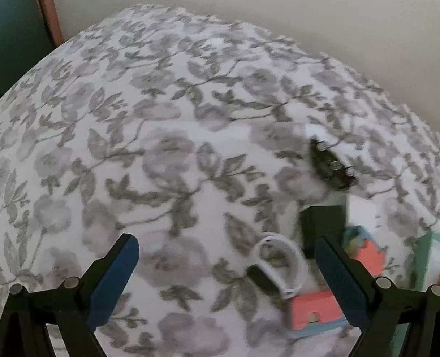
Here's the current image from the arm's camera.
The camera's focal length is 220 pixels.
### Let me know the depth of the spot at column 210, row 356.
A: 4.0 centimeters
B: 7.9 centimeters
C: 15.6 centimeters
C

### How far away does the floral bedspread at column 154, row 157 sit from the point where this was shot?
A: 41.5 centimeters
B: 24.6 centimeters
B

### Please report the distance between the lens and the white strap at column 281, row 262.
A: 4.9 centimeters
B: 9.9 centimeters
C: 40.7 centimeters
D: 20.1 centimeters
D

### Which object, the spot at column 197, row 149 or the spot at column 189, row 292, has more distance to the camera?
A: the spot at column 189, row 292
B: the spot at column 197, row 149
B

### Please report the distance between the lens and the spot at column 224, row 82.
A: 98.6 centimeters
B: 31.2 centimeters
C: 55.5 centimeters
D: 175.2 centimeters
B

